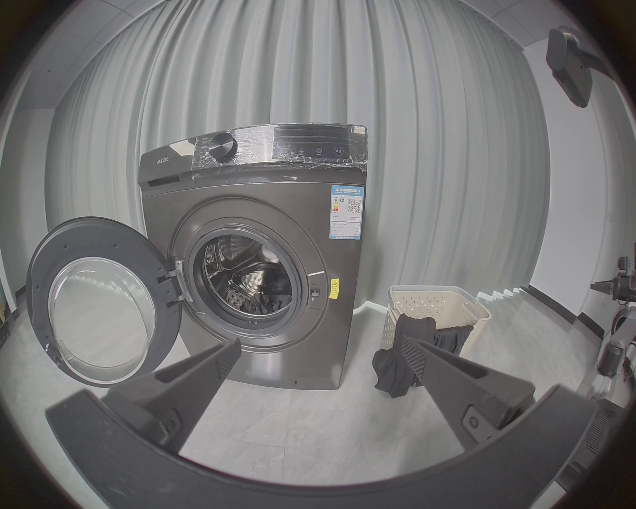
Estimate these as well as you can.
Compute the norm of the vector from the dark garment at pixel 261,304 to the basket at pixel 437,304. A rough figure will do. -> 80 cm
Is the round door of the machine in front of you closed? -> No, it's open.
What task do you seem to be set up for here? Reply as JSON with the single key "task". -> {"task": "loading laundry into a washing machine"}
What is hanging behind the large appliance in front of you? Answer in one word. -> Curtain
